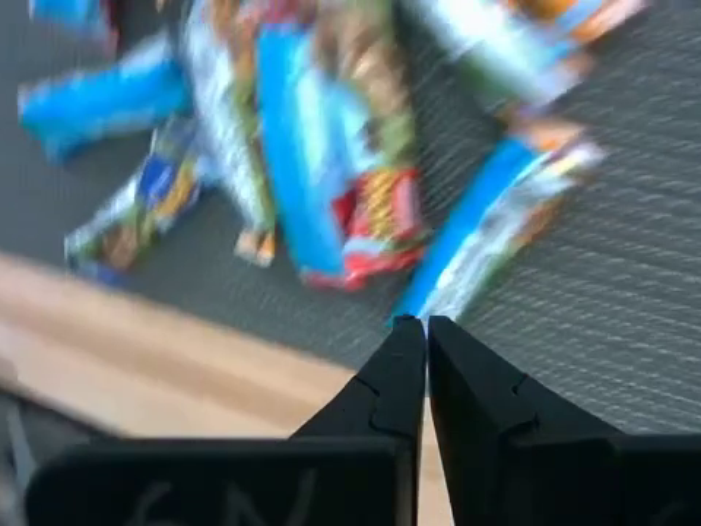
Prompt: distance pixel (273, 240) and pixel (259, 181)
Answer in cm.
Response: About 3.0 centimeters, straight-line.

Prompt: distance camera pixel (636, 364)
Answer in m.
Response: Its depth is about 0.205 meters.

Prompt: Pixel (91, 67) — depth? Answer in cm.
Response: Roughly 26.9 centimeters.

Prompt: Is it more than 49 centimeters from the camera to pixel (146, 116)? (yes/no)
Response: no

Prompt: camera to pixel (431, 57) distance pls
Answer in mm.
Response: Approximately 195 millimeters.

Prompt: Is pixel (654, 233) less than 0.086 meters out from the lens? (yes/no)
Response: no

